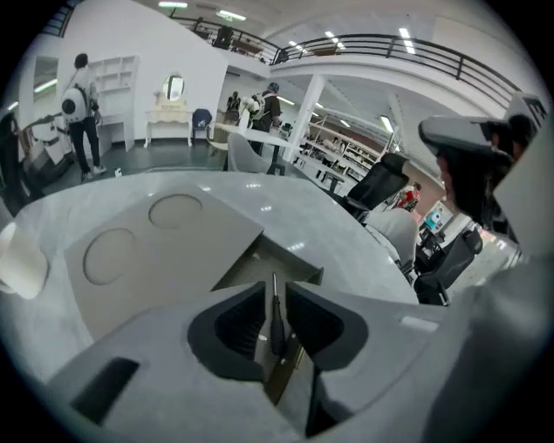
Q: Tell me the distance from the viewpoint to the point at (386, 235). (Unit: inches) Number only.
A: 34.3
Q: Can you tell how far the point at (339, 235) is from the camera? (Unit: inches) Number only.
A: 13.2
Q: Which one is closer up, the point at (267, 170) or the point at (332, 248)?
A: point at (332, 248)
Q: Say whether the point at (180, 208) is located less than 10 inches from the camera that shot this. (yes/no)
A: yes
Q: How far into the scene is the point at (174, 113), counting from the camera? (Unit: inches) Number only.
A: 66.3
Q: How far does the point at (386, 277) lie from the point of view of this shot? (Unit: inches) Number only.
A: 10.7
